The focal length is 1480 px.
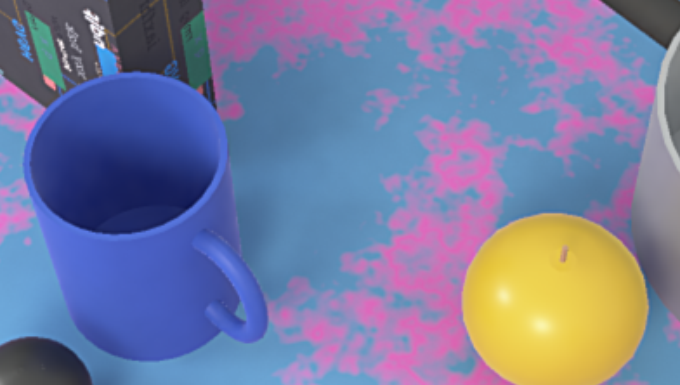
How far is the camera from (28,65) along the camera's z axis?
0.76 meters

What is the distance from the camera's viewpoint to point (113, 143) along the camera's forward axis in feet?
2.29

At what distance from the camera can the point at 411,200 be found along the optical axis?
2.466 feet

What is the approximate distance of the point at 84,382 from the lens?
2.137ft

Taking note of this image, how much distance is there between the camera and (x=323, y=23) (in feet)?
2.68
